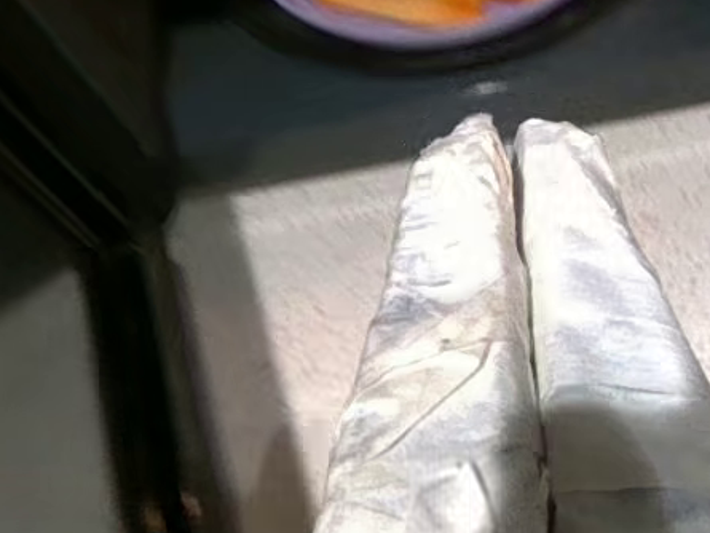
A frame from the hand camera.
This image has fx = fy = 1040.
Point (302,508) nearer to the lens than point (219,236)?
yes
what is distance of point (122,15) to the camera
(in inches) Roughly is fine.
roughly 19 inches
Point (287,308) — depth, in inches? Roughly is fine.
roughly 20 inches
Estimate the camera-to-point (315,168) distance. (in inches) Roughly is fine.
roughly 20 inches
